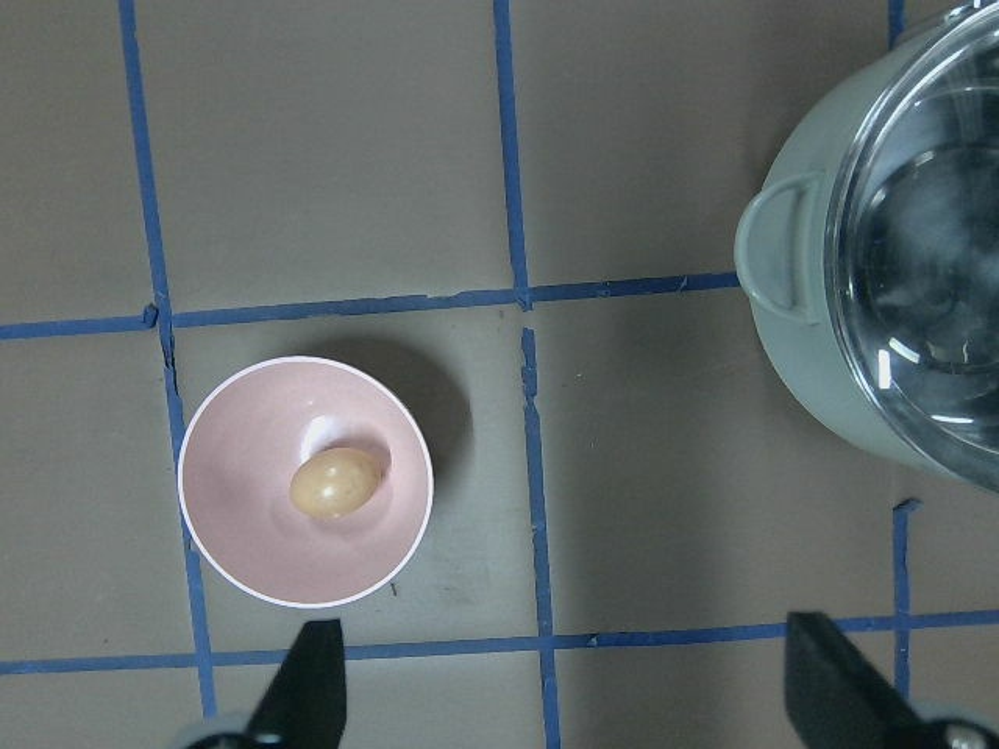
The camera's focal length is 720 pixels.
**Question:** From this camera angle, which side of the lid @ column 913, row 234 should you search to find the egg @ column 337, row 479: left or right?
**Answer:** Left.

**Question:** Copying the photo's arrangement of the egg @ column 337, row 479 and the lid @ column 913, row 234 onto a shelf, which side would the lid @ column 913, row 234 occupy, right or left?
**Answer:** Right.

